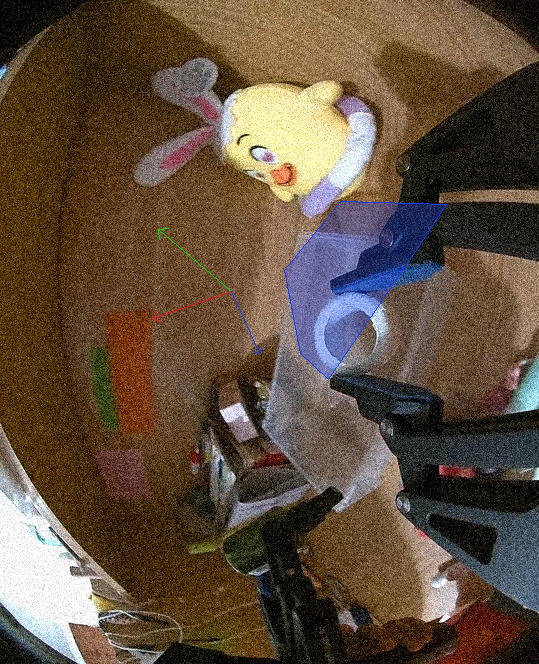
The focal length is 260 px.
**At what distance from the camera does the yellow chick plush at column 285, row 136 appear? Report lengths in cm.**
approx. 18.7 cm

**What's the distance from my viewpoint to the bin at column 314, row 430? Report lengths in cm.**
approx. 33.6 cm

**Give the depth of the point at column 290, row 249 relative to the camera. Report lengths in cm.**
approx. 39.0 cm

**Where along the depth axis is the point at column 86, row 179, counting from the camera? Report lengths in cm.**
approx. 20.4 cm

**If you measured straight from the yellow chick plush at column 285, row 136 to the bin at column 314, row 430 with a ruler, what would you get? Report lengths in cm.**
approx. 35.5 cm

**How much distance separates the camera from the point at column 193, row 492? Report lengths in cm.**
approx. 45.3 cm

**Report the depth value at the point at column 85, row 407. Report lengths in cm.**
approx. 30.0 cm

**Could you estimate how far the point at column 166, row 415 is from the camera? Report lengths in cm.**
approx. 37.9 cm

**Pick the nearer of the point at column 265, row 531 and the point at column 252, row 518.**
the point at column 265, row 531

